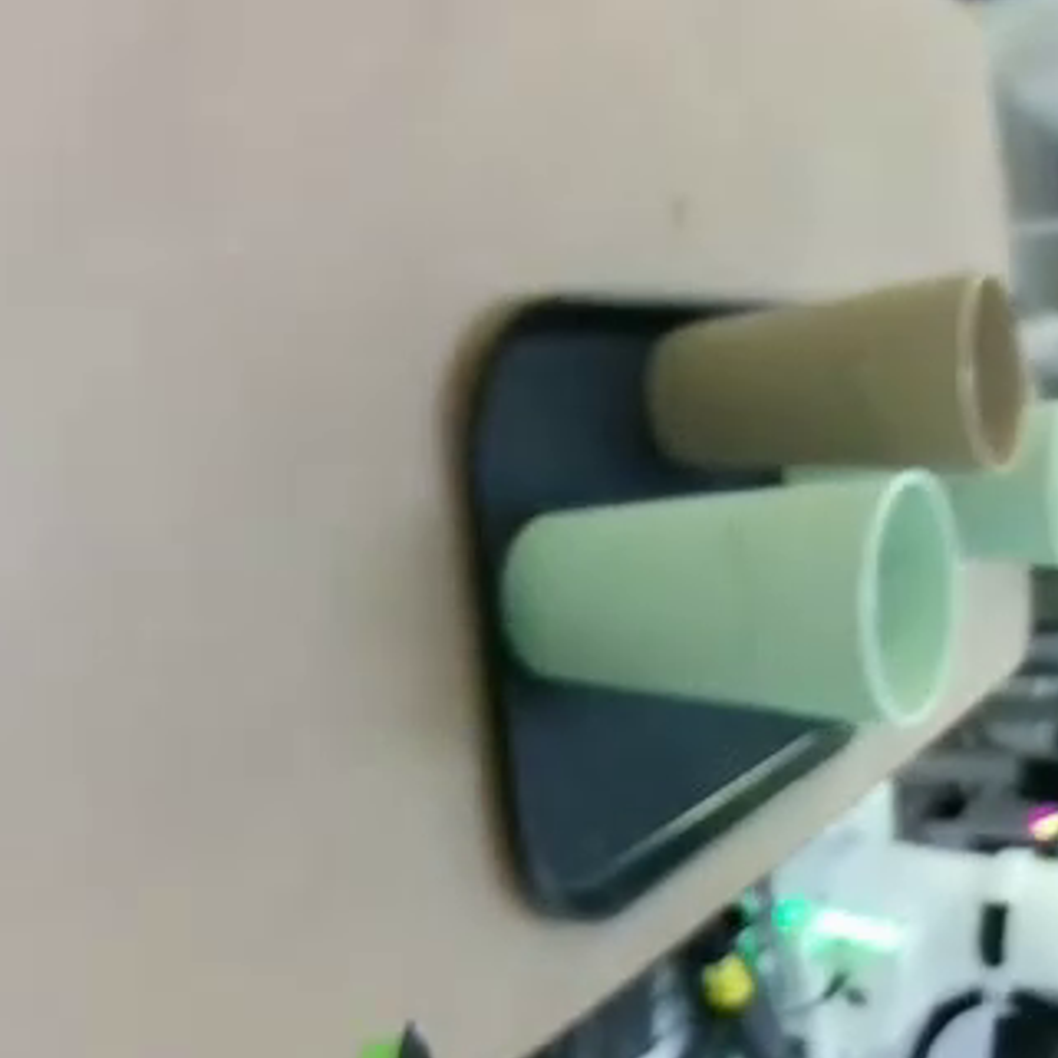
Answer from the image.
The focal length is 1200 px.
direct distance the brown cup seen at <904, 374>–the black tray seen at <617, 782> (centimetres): 22.0
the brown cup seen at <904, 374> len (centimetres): 17.1
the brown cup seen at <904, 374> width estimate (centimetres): 6.9
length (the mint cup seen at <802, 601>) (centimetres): 17.5
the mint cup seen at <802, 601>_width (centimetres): 7.4
